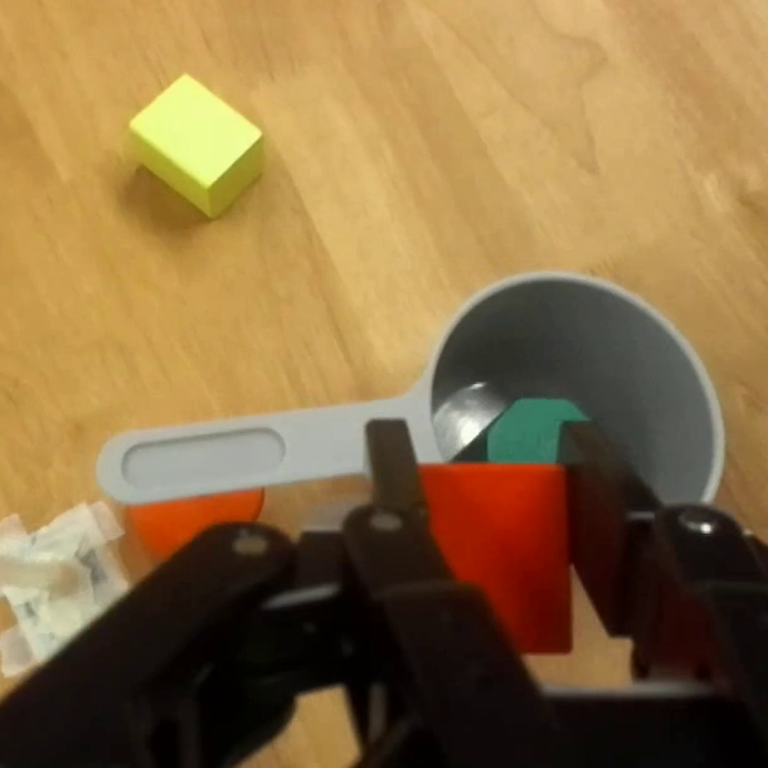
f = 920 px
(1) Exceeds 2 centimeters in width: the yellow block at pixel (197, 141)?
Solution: yes
